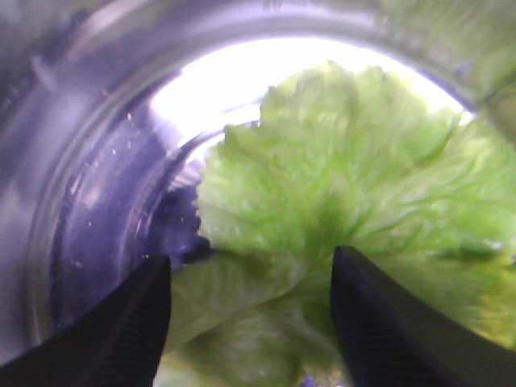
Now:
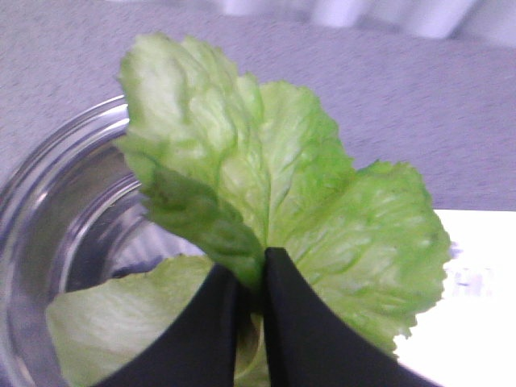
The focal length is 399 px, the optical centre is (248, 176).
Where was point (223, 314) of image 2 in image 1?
on the gripper
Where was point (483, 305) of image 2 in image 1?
out of view
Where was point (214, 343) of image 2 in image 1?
on the gripper
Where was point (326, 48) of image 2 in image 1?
out of view
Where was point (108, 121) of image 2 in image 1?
out of view
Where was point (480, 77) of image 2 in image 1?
out of view
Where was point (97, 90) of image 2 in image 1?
out of view
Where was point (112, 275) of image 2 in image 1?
[130, 262]
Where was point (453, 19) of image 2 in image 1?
out of view
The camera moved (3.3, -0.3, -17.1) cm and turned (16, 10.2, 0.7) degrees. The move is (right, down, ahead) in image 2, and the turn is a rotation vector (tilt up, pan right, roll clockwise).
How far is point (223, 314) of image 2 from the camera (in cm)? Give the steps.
Match in image 1: it moves with the camera, so can't triangulate
Depth by eye ≈ 8.2 cm
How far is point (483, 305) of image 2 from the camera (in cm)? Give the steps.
Match in image 1: out of view, so can't triangulate
Depth by eye ≈ 38.4 cm
